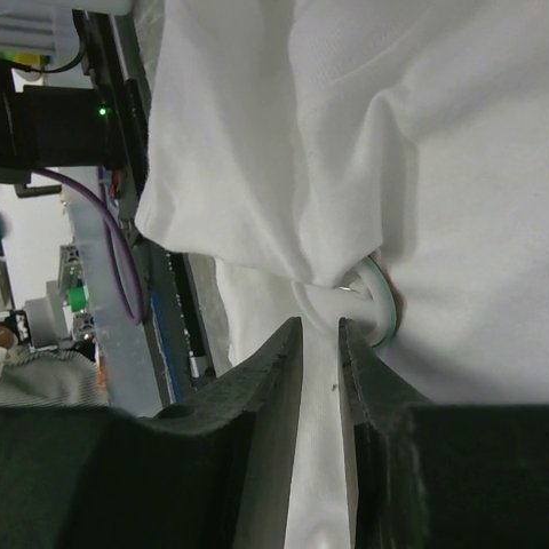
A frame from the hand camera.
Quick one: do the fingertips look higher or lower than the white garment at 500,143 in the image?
Lower.
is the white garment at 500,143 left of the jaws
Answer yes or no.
No.
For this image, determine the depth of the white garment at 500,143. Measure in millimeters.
101 mm.
